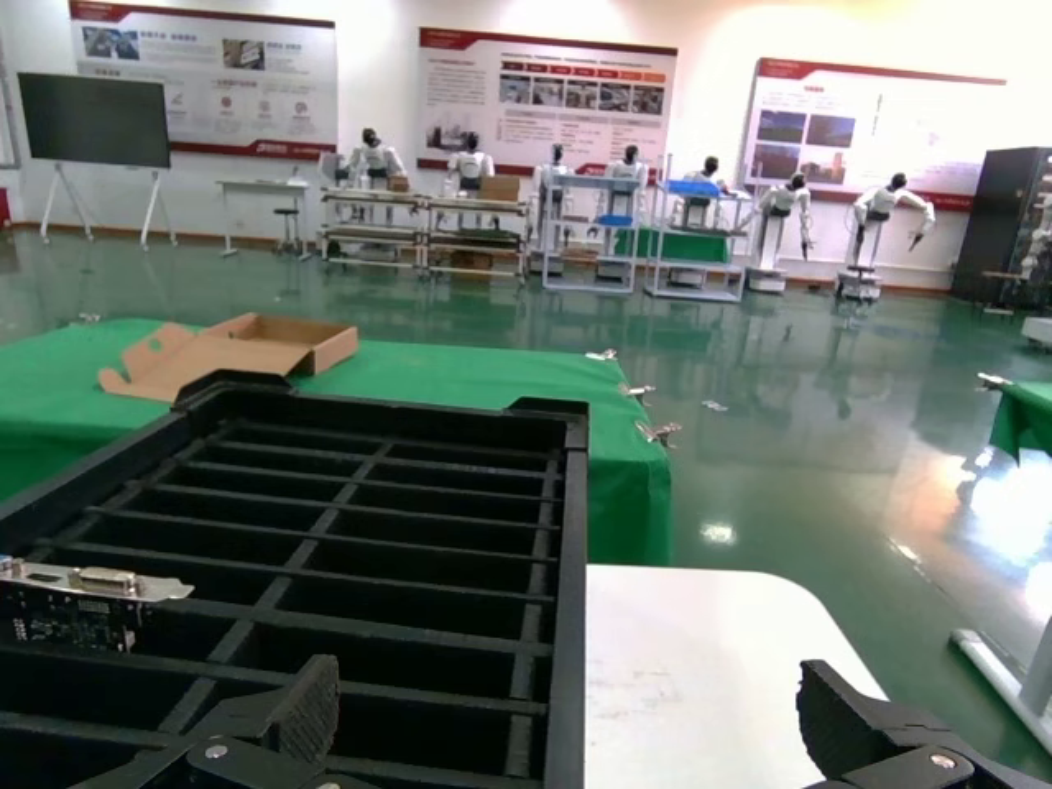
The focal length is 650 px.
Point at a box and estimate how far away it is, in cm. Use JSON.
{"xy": [173, 357], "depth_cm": 111.8}
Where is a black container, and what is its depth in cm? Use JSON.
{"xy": [403, 541], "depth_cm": 42.3}
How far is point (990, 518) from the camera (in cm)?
252.9
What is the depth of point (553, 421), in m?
0.536
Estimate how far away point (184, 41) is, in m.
5.875
